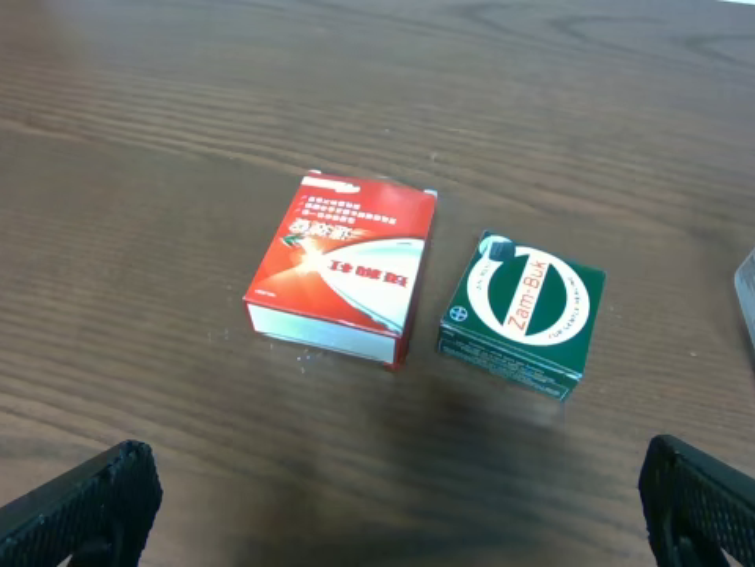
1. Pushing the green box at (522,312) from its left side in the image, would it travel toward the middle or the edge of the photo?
The edge
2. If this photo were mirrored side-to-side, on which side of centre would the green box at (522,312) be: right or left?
Left
